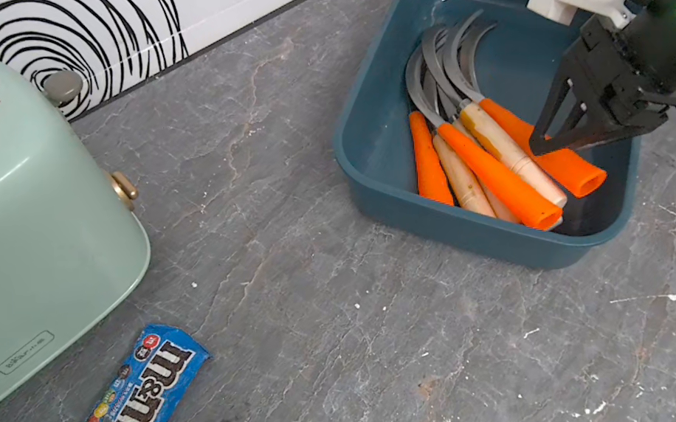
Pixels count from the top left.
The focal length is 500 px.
Question: how far between pixel <211, 352> and pixel <516, 288>
Give it in centimeters.
Answer: 26.2

Question: how far between pixel <462, 128> and pixel <545, 139>
Give it in centimeters.
Answer: 9.2

Question: how far between pixel <78, 366> and pixel <520, 57>
Give it in centimeters.
Answer: 52.1

Question: What is the depth value of pixel <545, 139>? Give it in centimeters.
Answer: 40.7

Question: how far behind pixel <211, 352>, depth-wise, is pixel <462, 128>? Give it in centimeters.
Answer: 7.7

Question: For this photo, is pixel <520, 57> or pixel <592, 120> closer to the camera?
Answer: pixel <592, 120>

Question: distance camera pixel <516, 288>
Give it in centimeters.
Answer: 41.6

